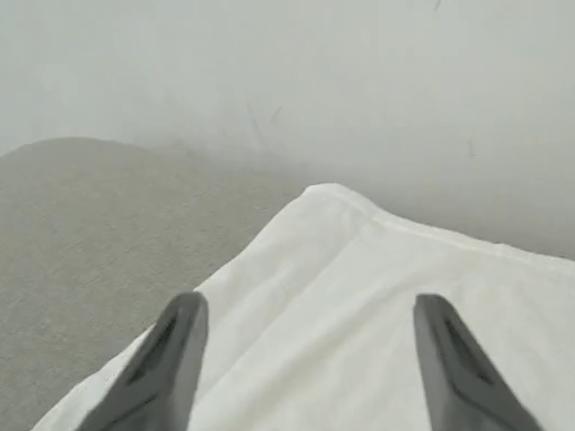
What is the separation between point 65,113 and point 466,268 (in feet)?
2.544

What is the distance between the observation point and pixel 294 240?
0.386 m

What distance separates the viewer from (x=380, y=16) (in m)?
0.467

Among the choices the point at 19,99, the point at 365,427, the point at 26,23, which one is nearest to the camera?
the point at 365,427

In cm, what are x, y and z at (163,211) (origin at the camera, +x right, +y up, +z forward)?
(-10.6, 0.3, 47.3)

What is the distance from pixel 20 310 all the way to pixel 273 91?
345 millimetres

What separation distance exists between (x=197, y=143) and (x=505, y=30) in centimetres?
44.7

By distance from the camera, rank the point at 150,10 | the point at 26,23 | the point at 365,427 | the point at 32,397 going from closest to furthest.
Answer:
the point at 365,427 → the point at 32,397 → the point at 150,10 → the point at 26,23

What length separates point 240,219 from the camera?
44.6 centimetres

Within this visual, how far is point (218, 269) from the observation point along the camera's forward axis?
0.386 m

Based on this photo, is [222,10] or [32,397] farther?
[222,10]

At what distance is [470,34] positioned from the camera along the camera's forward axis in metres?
0.428

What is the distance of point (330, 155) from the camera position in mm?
604

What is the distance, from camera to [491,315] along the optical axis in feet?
1.018

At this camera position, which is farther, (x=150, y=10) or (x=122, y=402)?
(x=150, y=10)

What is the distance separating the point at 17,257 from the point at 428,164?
0.367m

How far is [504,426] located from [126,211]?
0.441 metres

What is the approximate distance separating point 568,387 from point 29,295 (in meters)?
0.348

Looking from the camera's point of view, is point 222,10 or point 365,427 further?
point 222,10

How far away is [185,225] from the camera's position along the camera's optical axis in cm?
44.7

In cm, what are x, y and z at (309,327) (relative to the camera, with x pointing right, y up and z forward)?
(1.2, -6.6, 31.9)

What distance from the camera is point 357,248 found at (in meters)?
0.385

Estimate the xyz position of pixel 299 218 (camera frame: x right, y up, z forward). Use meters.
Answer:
(0.008, -0.003, 0.409)
